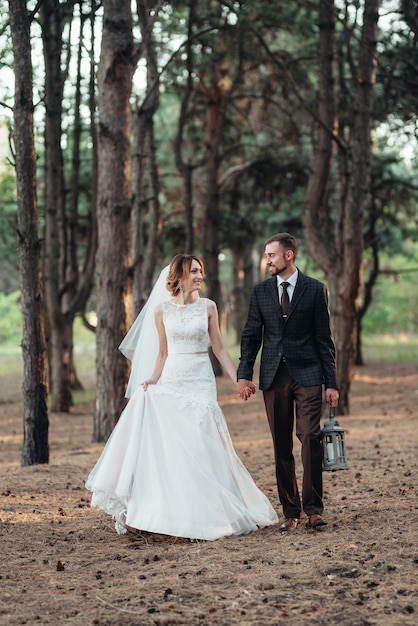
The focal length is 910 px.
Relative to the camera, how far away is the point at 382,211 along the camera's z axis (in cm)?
2786

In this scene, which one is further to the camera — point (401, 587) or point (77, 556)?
point (77, 556)

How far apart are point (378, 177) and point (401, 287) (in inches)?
1809

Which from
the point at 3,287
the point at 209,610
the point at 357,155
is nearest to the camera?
the point at 209,610

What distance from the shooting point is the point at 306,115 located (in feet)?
104

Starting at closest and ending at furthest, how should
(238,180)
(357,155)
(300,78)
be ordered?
(357,155)
(300,78)
(238,180)

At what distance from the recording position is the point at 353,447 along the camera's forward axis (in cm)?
1260

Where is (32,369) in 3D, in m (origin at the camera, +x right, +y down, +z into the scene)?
(-2.12, 0.68, 10.87)

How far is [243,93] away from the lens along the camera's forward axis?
28.3 metres

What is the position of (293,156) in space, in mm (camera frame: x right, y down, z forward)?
(2489, -4609, 26656)

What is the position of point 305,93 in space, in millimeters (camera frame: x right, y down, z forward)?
(2642, -6010, 24781)

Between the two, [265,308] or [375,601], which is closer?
[375,601]

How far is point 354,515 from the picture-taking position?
785 centimetres

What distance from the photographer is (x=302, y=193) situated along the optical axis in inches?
1127

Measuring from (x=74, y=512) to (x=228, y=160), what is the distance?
72.3ft

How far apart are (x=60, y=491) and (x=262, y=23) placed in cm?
1462

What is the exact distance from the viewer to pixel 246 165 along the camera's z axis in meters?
25.9

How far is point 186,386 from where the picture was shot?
306 inches

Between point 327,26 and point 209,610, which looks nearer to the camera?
point 209,610

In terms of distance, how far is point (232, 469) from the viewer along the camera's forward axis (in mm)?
7629

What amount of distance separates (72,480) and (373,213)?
1879 centimetres

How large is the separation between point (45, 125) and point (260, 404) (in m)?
8.15

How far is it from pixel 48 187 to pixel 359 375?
521 inches
